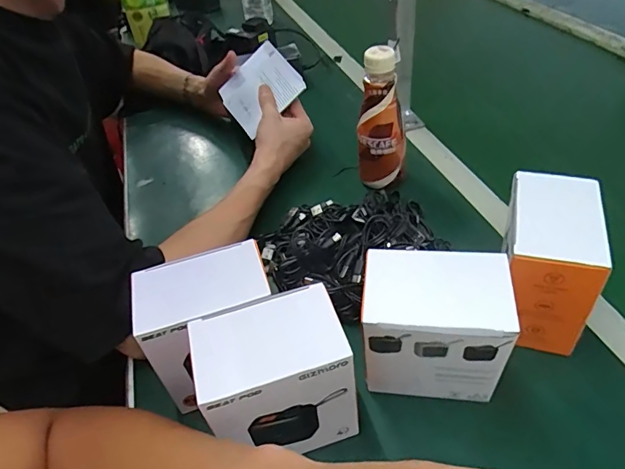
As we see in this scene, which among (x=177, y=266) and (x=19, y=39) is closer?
(x=177, y=266)

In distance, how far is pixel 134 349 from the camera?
1.319 ft

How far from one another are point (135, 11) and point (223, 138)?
385 mm

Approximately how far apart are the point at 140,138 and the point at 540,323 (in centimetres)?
62.4

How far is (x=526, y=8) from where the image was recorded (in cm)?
92.3

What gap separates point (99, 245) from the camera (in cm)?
38.5

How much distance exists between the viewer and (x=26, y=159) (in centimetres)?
35.3

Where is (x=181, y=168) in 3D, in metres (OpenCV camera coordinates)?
(-0.185, -0.093, 0.644)

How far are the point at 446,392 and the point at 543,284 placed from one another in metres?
0.111

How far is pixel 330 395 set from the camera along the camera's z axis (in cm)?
30.9

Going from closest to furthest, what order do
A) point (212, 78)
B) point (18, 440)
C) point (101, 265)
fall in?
1. point (18, 440)
2. point (101, 265)
3. point (212, 78)

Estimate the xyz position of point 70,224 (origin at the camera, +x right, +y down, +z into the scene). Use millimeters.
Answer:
(-199, -8, 376)

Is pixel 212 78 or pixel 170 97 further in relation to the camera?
pixel 170 97

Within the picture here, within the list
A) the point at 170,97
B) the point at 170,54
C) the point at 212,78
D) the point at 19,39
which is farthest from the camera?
the point at 170,54

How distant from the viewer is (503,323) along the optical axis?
0.288 meters

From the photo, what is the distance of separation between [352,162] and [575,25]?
557 millimetres

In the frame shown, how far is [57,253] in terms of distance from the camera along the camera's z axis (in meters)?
0.367

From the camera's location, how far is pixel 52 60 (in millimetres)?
481

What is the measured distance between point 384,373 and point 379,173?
0.912 feet

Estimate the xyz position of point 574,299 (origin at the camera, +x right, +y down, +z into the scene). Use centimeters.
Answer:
(19.5, 4.9, 34.1)

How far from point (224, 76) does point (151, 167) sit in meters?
0.169

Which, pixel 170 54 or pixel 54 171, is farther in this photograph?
pixel 170 54

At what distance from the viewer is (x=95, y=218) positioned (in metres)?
0.386
